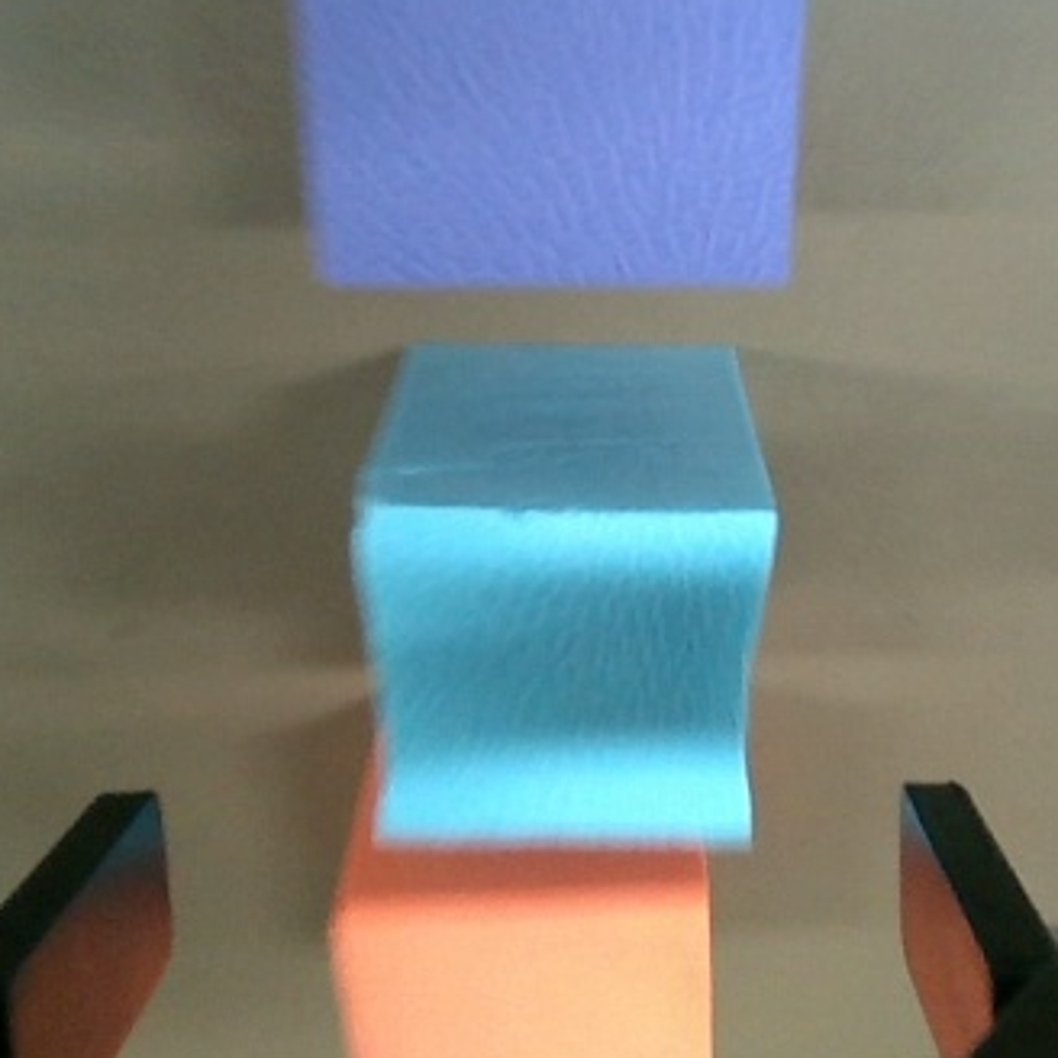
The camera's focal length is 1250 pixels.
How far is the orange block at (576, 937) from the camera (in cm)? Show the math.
Actual size ≈ 6.2 cm
Edges: (330, 937), (711, 937)
Apparent size = 711 − 330 = 381 px
Depth = focal length × actual size ÷ apparent size = 1250 × 6.2 ÷ 381 = 20.3 cm
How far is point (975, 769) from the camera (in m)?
0.26
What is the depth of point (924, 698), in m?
0.26
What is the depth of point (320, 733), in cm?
25.6
